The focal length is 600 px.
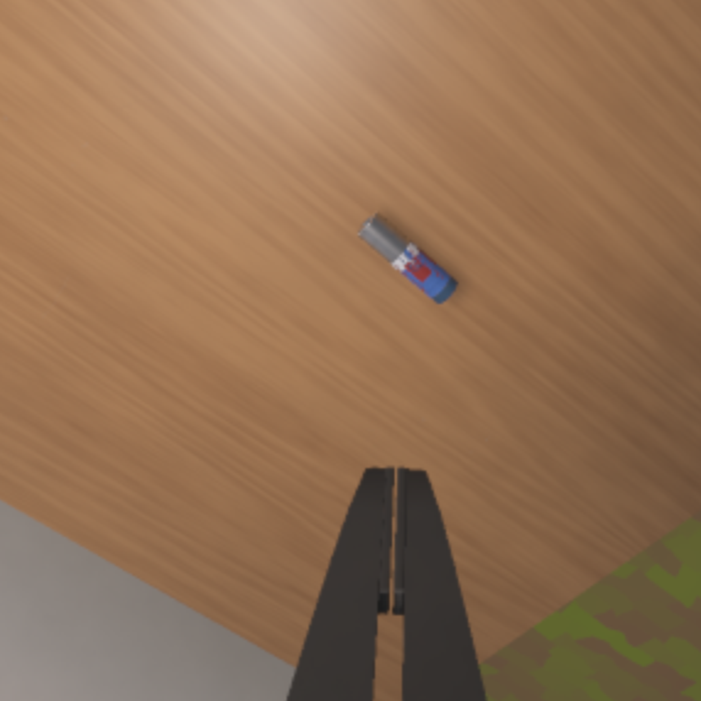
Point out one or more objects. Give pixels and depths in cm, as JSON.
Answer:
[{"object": "battery", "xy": [408, 258], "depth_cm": 34.1}]

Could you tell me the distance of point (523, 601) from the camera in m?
0.495

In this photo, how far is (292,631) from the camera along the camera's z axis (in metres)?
0.545

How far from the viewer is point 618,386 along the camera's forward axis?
38.5cm

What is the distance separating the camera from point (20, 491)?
0.499m

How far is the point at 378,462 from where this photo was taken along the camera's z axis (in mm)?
442
